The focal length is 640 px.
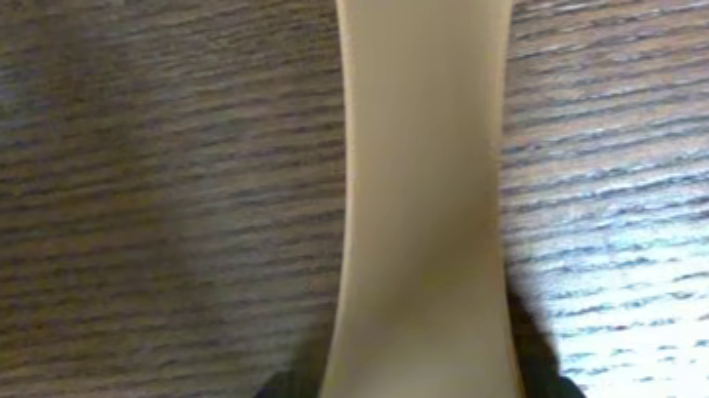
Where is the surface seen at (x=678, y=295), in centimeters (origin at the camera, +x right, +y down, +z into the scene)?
(4.7, 1.4, 8.9)

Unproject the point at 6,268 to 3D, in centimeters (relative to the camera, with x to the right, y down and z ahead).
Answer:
(-5.1, 1.0, 9.9)

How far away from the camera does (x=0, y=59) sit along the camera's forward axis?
0.293 feet

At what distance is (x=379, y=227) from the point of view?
0.244ft

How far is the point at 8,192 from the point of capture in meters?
0.095

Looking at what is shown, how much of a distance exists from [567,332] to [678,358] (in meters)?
0.018

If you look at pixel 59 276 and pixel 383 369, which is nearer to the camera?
pixel 383 369

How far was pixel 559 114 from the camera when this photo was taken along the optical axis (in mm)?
83

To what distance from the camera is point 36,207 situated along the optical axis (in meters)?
0.095

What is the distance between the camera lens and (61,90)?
90mm

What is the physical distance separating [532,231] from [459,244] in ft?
0.064

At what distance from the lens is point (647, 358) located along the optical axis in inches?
3.63

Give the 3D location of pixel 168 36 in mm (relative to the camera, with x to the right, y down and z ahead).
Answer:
(-24, -22, 86)

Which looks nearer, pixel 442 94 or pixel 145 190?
pixel 442 94

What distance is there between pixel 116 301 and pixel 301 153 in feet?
0.120

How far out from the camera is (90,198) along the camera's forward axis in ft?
0.309

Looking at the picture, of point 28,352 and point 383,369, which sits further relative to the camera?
point 28,352

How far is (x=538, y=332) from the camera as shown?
9.3 cm

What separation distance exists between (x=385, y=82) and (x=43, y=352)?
0.228ft

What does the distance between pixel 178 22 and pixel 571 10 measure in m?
0.052

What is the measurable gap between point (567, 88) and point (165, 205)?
0.192 ft
